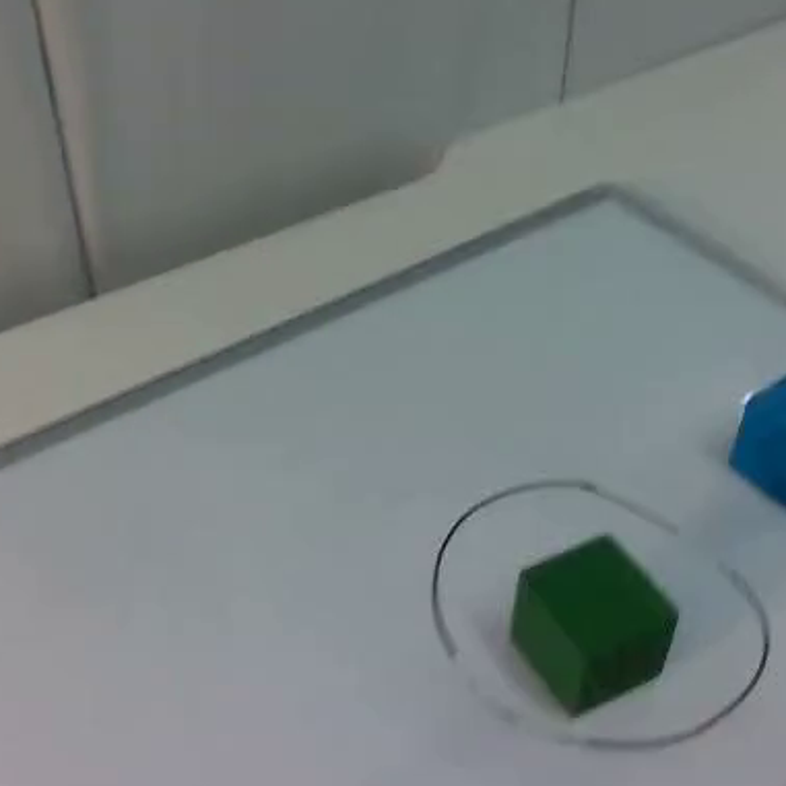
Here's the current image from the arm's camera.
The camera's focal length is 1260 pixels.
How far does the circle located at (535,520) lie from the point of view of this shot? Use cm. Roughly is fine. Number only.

63

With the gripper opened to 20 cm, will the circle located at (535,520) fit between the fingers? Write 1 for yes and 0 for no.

1

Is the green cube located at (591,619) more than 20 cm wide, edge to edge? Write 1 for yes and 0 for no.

0

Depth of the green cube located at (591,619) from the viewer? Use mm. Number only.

526

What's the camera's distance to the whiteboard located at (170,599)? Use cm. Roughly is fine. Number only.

59

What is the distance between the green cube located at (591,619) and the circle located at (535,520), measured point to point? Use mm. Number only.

110

